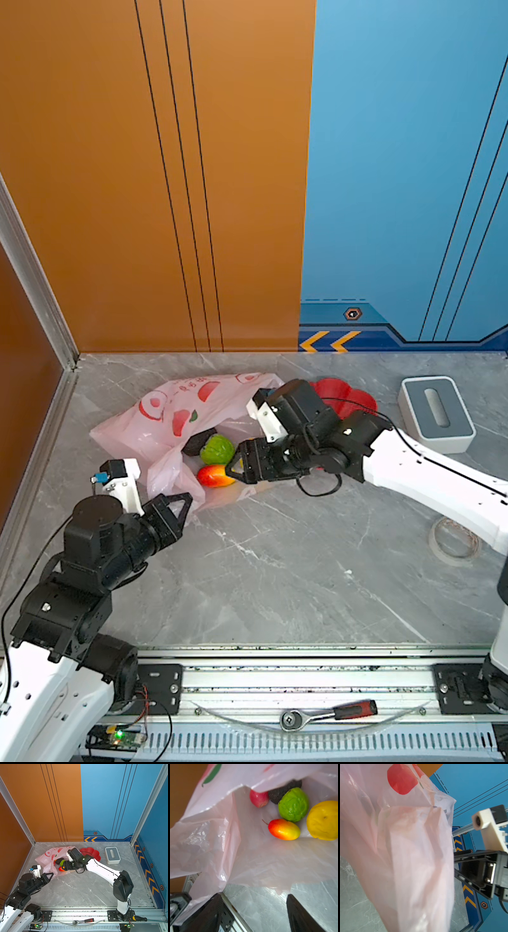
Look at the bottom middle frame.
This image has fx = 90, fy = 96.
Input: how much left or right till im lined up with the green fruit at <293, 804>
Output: right: 3.5 in
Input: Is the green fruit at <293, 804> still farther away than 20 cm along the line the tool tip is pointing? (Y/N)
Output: N
